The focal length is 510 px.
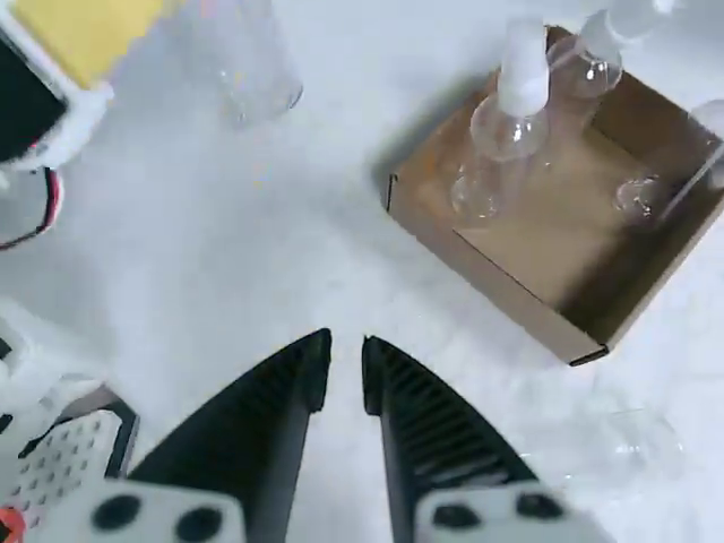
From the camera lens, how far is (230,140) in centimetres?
36.3

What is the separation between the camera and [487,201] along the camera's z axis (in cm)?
33.1

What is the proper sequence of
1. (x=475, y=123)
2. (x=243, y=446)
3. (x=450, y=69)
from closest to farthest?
(x=243, y=446) → (x=475, y=123) → (x=450, y=69)

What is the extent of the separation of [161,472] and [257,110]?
12.79 inches

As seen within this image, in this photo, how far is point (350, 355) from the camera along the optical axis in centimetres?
31.8

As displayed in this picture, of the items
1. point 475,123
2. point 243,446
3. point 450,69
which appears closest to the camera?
point 243,446

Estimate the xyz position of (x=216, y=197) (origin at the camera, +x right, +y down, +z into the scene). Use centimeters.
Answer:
(-10.8, -5.1, 35.0)

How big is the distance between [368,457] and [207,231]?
0.589 ft

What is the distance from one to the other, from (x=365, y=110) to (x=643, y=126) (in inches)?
7.20

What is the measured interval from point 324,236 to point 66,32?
214mm

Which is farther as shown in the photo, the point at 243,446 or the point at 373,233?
the point at 373,233

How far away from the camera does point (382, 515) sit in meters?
0.291

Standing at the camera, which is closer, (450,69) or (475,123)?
(475,123)

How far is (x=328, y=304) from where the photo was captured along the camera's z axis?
32.7 cm

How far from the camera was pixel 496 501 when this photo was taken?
78 millimetres

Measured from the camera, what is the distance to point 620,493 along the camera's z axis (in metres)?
0.291

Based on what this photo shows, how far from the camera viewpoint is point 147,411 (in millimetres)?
312

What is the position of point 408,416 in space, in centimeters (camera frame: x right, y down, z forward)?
(0.7, 3.0, 10.4)

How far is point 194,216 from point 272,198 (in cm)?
5.4

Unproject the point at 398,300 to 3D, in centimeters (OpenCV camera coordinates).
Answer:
(1.6, 1.8, 32.6)

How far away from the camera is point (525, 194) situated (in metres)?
0.343

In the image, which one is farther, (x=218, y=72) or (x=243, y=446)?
(x=218, y=72)

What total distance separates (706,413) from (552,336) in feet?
0.342
